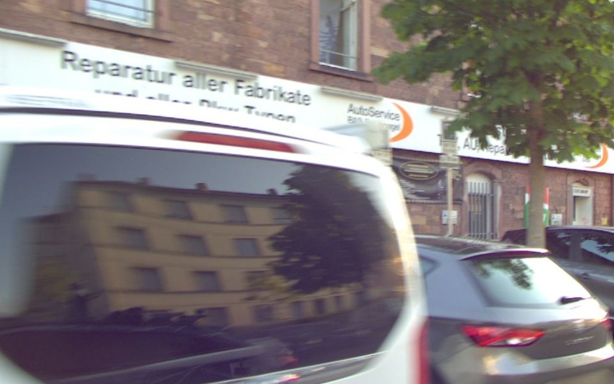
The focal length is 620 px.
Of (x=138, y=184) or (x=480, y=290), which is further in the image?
(x=480, y=290)

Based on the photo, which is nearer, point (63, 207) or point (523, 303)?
point (63, 207)

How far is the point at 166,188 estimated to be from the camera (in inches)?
73.8

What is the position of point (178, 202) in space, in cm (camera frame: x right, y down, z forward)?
(-37, 3, 182)

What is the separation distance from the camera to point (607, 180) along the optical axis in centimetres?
1828

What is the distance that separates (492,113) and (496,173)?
838 centimetres

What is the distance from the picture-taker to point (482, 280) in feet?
14.4

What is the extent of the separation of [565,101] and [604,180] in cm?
1317

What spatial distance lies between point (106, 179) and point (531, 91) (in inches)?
206

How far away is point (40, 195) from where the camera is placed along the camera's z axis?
1582 millimetres

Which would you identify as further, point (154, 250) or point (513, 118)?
point (513, 118)

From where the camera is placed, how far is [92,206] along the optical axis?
1.63 metres

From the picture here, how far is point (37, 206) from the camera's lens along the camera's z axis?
1587mm

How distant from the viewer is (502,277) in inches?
178

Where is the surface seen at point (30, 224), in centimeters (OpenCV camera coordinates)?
(-68, 8, 156)

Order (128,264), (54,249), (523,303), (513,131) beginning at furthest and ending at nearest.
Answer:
(513,131) > (523,303) > (128,264) > (54,249)

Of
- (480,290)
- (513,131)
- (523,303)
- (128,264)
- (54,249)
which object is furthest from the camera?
(513,131)

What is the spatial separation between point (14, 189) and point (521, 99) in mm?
6416

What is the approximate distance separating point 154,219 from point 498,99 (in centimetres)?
509

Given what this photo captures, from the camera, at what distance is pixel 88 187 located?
5.61 feet

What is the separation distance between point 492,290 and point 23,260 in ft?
11.6

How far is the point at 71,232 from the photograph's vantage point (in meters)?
1.56

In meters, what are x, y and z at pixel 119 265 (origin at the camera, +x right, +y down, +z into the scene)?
(-0.48, 0.19, 1.62)
